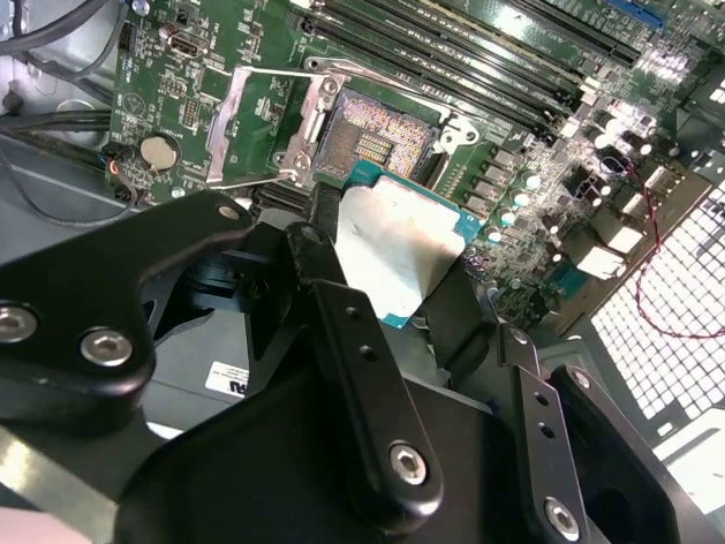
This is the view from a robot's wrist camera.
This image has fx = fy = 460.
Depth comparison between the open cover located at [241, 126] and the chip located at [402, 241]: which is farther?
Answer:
open cover
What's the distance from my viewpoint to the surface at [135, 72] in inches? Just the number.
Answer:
9.4
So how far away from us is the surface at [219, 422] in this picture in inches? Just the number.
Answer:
2.6
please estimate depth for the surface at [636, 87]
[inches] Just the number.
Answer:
9.4
